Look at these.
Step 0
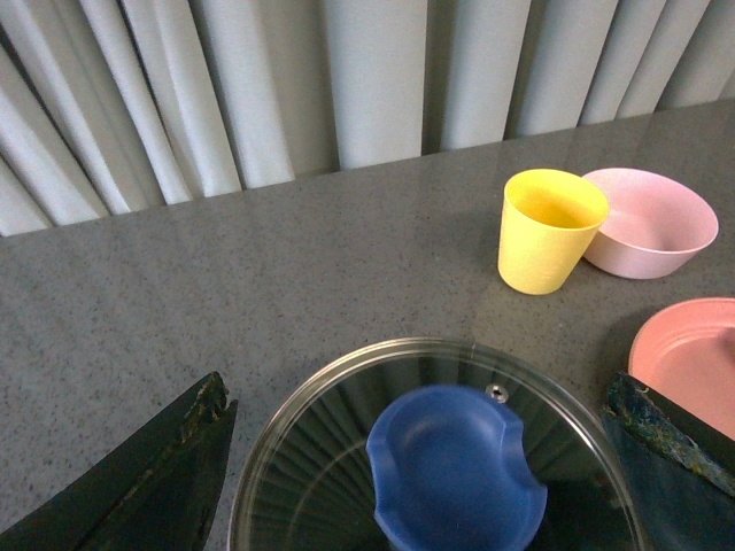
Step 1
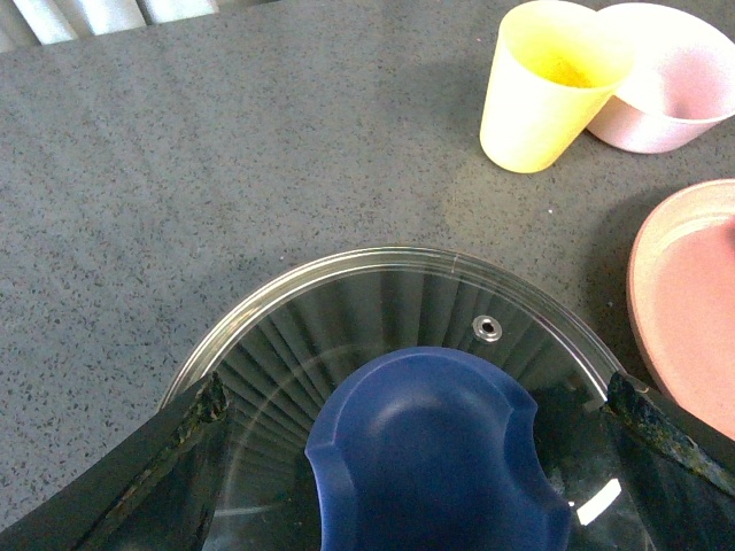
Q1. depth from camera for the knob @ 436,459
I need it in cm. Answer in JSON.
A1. {"answer_cm": 10.4}

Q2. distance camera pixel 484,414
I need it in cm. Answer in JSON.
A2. {"answer_cm": 10.7}

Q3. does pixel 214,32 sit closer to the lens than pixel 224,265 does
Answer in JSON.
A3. {"answer": false}

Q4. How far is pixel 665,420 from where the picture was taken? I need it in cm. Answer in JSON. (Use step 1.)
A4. {"answer_cm": 8.1}

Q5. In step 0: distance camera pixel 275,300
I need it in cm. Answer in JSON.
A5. {"answer_cm": 39.1}

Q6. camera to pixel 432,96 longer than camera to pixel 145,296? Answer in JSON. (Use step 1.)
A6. {"answer": true}

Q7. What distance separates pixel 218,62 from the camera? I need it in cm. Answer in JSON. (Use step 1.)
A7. {"answer_cm": 35.8}

